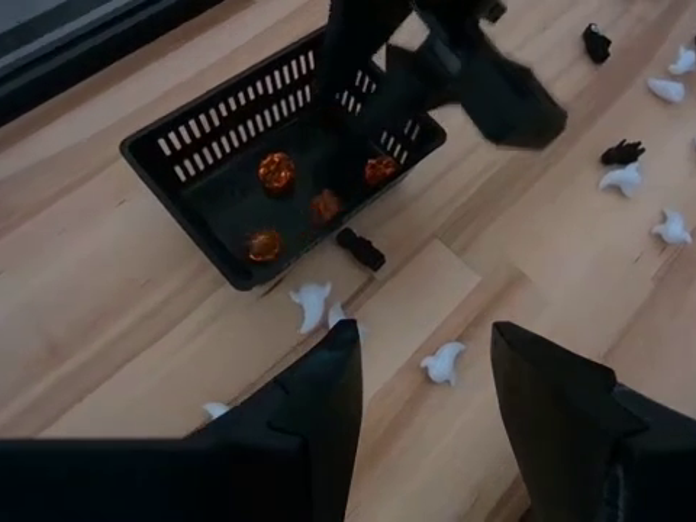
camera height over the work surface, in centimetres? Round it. 29
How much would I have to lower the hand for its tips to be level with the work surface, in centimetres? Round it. 18
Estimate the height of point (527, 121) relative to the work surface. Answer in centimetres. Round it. 15
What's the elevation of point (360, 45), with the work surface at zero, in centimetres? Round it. 9
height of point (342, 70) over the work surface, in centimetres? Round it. 7
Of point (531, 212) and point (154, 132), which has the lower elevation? point (531, 212)
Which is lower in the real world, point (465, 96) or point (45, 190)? point (45, 190)
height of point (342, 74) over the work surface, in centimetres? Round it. 7
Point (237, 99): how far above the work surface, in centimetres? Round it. 4
